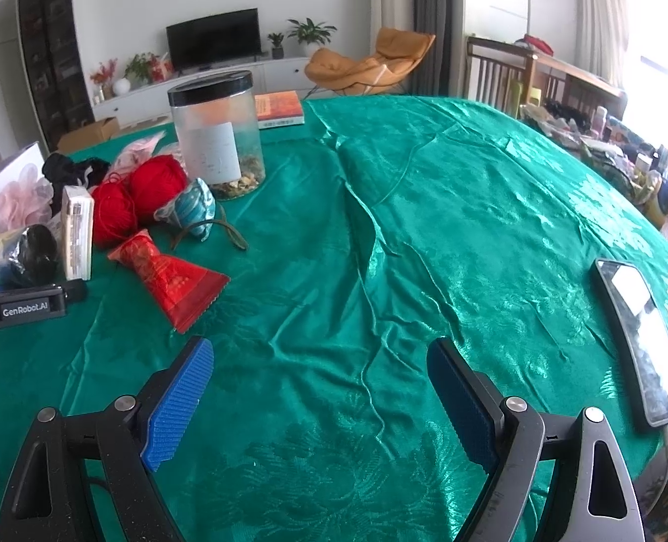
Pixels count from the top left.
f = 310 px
camera-to-spot at (460, 380) distance: 8.5 centimeters
the spot at (370, 73)-to-spot at (92, 140) depth gap: 31.1 centimeters
the spot at (379, 226) distance to camera: 26.6 centimeters
depth to the spot at (251, 141): 28.6 centimeters
depth gap the spot at (307, 12) vs the spot at (192, 497): 198.2 centimeters
